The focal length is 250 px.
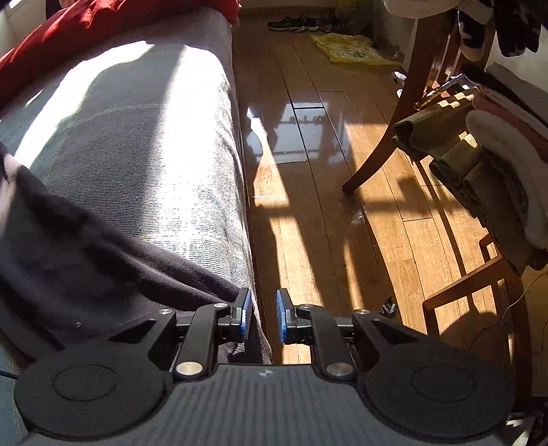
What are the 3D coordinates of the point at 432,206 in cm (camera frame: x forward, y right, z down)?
(74.2, 57.7, -9.7)

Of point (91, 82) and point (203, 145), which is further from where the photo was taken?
point (91, 82)

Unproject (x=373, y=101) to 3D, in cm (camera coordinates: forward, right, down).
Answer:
(97.8, 49.6, -60.9)

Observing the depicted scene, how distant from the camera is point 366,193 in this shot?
2.544 feet

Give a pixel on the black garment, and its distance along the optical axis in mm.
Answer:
(86,247), 153 mm

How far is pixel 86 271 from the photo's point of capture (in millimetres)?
147

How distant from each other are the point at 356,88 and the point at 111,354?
1301mm

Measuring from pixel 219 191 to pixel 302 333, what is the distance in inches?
5.91

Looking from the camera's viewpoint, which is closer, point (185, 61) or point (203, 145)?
point (203, 145)

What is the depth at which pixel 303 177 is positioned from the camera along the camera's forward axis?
0.814 metres

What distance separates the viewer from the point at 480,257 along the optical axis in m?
0.651

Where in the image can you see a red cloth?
[69,38]

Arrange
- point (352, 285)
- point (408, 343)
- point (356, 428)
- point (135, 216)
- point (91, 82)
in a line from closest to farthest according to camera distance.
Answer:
point (356, 428) → point (408, 343) → point (135, 216) → point (91, 82) → point (352, 285)

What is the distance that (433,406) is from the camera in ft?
0.124

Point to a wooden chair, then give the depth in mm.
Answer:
(469, 281), 411 mm

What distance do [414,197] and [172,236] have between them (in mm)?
833

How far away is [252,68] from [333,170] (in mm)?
767

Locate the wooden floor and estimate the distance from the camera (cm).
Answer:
(308,172), 82.3 cm

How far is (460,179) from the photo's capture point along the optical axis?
10.31 inches

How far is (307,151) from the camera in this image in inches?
33.90

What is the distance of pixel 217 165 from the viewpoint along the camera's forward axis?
0.220 meters
